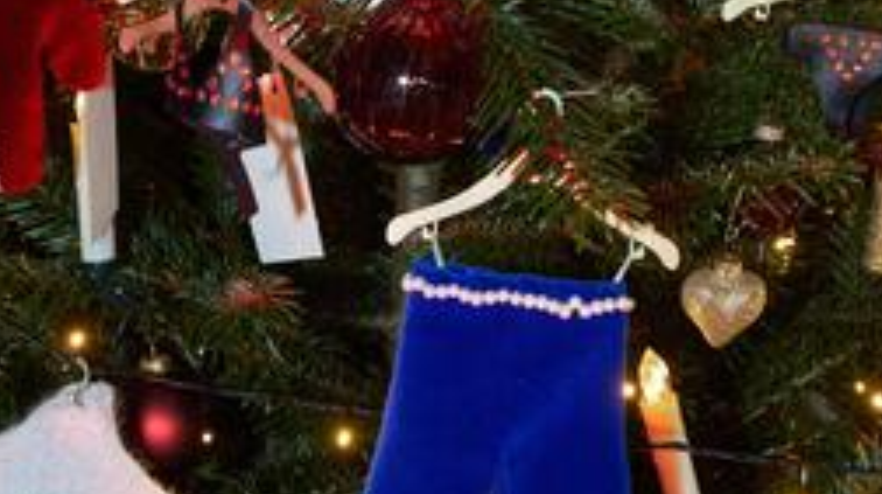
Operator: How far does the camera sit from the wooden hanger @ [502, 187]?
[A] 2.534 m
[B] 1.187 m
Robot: [B]
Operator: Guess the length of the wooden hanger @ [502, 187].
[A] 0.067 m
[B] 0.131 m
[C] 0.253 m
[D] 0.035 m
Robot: [B]
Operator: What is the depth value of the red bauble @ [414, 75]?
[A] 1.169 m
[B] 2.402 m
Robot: [A]
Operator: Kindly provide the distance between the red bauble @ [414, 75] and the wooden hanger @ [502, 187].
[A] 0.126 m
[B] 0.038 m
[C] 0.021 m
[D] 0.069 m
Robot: [D]
